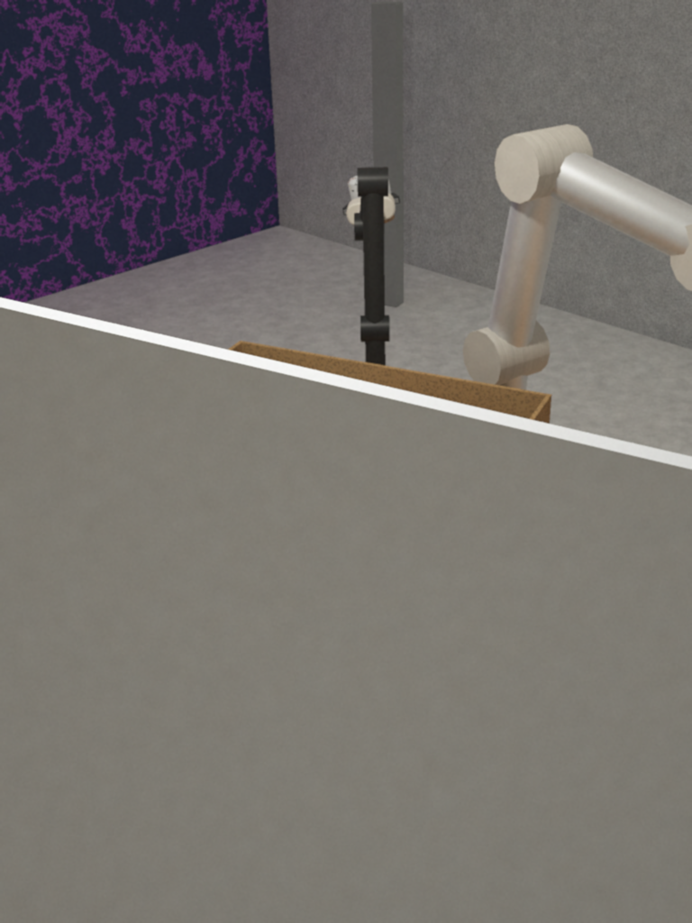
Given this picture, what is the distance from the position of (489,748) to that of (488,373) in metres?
0.95

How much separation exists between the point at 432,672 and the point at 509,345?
0.94 metres

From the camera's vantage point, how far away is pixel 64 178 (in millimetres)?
5220

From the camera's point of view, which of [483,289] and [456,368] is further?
[483,289]

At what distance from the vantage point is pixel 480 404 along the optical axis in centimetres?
184.8

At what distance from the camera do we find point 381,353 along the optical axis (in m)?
2.10

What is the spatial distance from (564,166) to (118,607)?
96.5cm

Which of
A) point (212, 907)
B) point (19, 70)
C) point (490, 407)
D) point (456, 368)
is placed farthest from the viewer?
point (19, 70)

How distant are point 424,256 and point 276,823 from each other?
4.47 metres

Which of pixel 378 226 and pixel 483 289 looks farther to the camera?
pixel 483 289

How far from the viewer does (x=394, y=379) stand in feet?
6.24

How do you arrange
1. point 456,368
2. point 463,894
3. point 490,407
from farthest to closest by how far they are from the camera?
point 456,368 → point 490,407 → point 463,894

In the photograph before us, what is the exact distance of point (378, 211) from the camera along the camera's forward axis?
6.480 feet

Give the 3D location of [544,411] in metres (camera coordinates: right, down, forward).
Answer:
(0.326, -0.082, 1.766)

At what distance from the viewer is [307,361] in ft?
6.46

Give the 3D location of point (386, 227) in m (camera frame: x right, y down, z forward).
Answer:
(0.188, -1.070, 4.934)

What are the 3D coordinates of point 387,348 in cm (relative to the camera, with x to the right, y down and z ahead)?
(18.2, -49.2, 468.7)

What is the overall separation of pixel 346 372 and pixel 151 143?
3.97 metres

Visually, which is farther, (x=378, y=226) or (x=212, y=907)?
(x=378, y=226)

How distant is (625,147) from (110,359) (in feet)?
12.51

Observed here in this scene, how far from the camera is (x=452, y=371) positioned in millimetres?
4459

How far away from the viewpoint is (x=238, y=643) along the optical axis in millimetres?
1231

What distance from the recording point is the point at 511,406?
71.80 inches
